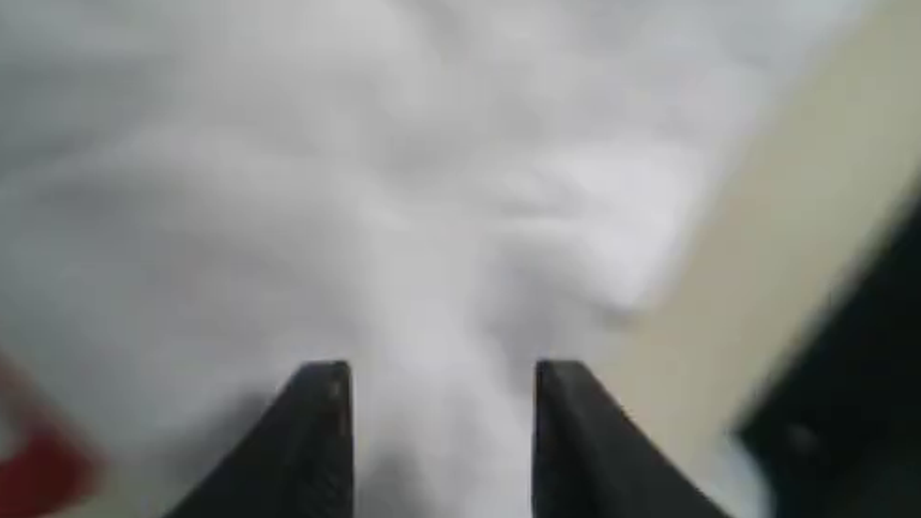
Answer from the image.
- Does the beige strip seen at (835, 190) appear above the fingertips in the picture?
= yes
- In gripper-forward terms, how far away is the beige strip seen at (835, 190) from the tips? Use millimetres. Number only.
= 89
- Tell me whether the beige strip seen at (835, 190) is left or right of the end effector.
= right
